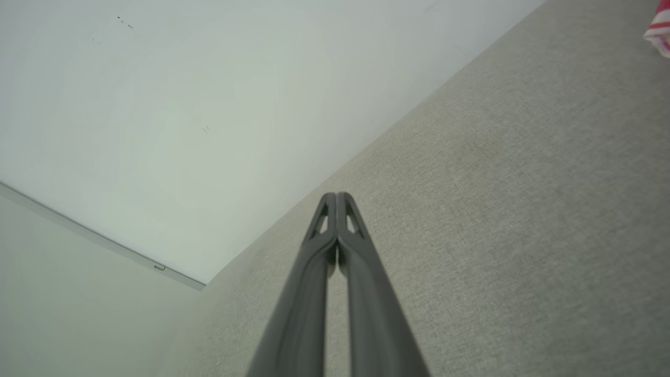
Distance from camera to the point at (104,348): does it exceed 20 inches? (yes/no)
Yes
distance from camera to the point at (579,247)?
5.8 inches
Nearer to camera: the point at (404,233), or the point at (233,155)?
The point at (404,233)
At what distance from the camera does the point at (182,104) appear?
24.5 inches
